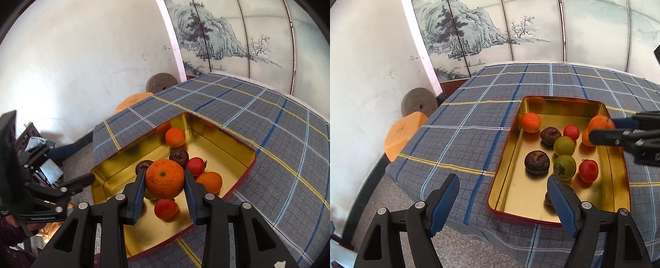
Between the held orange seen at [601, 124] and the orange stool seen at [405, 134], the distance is 84.9 centimeters.
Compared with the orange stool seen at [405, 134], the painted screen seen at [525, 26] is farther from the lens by 14.7 centimeters.
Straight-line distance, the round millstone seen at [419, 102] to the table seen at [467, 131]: 139.5 centimeters.
